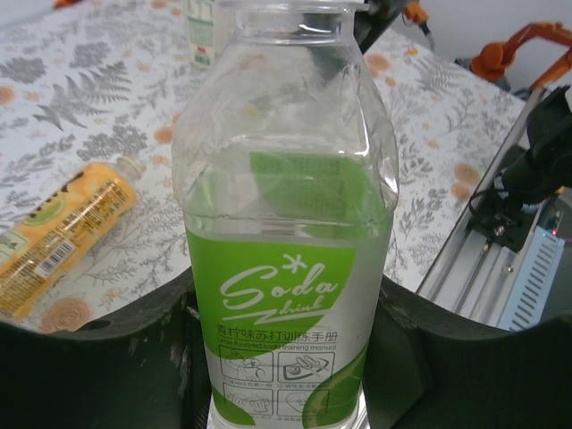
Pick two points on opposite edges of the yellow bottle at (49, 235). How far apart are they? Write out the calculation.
True size: about 5.9 cm
Edge pixels: (29, 215), (77, 262)
Size in pixels = sqrt((77 - 29)^2 + (262 - 215)^2) = 67 px
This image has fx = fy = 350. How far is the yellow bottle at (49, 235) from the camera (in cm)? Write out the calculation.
Depth = focal length * true size / size in pixels = 350 * 5.9 / 67 = 30.8 cm
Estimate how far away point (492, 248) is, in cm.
44.6
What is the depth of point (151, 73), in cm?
52.9
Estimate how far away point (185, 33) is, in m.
0.596
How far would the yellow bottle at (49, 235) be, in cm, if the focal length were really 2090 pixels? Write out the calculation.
Depth = focal length * true size / size in pixels = 2090 * 5.9 / 67 = 184.0 cm
